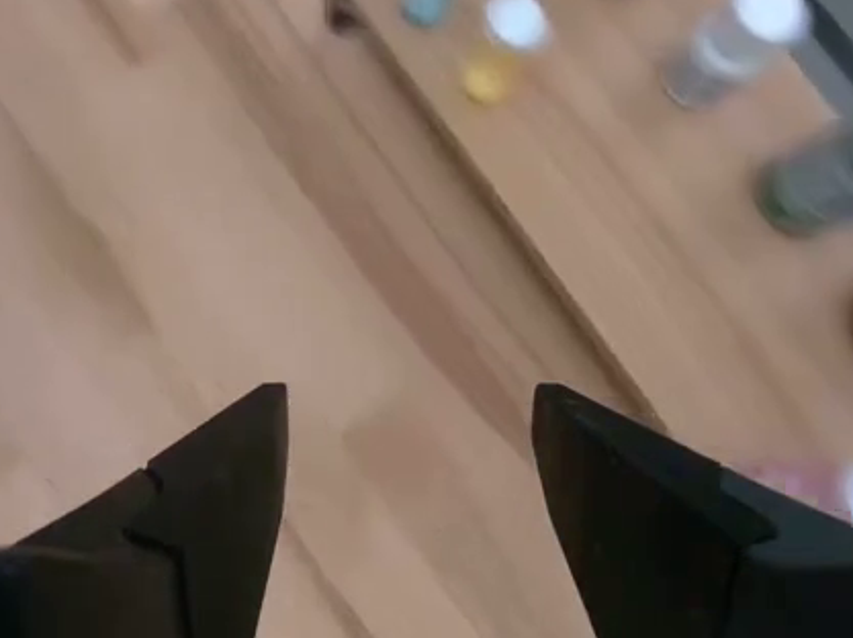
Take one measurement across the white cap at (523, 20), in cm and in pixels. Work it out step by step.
Physical span ≈ 2.7 cm
Edge pixels: (487, 20), (547, 20)
Span in pixels = 547 - 487 = 60 px
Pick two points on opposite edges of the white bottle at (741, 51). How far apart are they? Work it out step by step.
Physical span ≈ 3.6 cm
Edge pixels: (708, 18), (760, 70)
Span in pixels = √((760 - 708)² + (70 - 18)²) = 74 px
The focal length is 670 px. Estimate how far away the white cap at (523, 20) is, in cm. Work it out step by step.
Distance = focal length × physical span / span in pixels = 670 × 2.7 / 60 = 30.2 cm
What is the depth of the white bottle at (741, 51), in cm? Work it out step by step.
Distance = focal length × physical span / span in pixels = 670 × 3.6 / 74 = 32.6 cm
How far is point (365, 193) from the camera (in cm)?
38.6
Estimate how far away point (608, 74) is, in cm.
36.7
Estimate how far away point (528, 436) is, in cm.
37.0
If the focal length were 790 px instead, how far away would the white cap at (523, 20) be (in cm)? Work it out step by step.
Distance = focal length × physical span / span in pixels = 790 × 2.7 / 60 = 35.5 cm
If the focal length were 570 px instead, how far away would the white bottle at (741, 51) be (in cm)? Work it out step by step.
Distance = focal length × physical span / span in pixels = 570 × 3.6 / 74 = 27.7 cm
